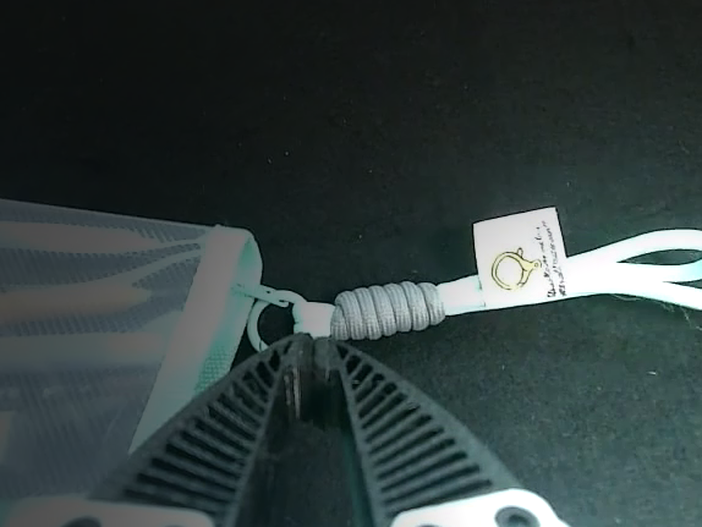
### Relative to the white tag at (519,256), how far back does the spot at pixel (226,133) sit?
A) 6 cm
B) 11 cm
A) 6 cm

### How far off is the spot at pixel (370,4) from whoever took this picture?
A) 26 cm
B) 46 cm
A) 26 cm

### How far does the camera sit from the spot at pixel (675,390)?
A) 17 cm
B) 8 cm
A) 17 cm

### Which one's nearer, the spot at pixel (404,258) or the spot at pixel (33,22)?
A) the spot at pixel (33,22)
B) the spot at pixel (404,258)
B) the spot at pixel (404,258)

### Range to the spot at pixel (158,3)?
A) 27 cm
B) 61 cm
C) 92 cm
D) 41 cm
A) 27 cm

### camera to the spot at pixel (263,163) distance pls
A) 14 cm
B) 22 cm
B) 22 cm

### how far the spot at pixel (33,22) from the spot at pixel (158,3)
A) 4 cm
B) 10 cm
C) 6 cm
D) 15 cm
C) 6 cm

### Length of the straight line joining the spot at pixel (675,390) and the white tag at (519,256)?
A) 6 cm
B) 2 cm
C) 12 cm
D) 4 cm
A) 6 cm

